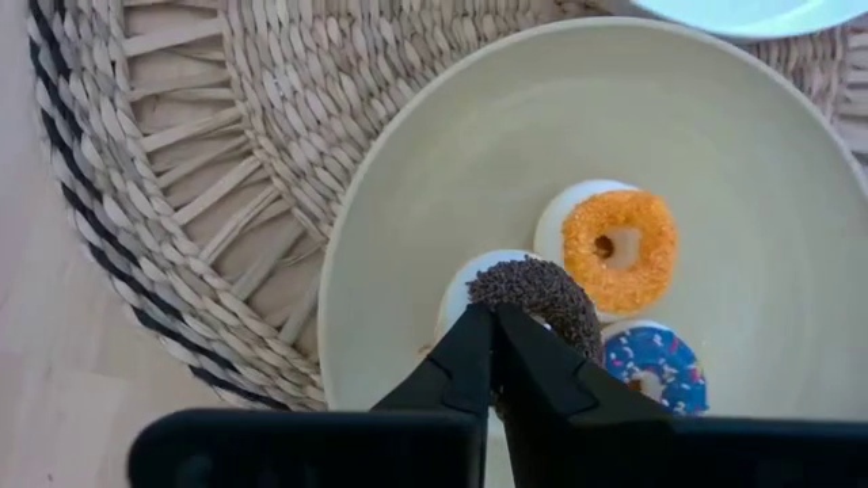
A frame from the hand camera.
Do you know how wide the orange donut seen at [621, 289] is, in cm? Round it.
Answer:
4 centimetres
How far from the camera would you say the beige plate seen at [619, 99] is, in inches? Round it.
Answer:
6 inches
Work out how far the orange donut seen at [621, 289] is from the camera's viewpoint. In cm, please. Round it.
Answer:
14 centimetres
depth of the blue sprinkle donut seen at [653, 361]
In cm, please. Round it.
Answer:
14 centimetres
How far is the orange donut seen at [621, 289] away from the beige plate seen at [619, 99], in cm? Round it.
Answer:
7 centimetres
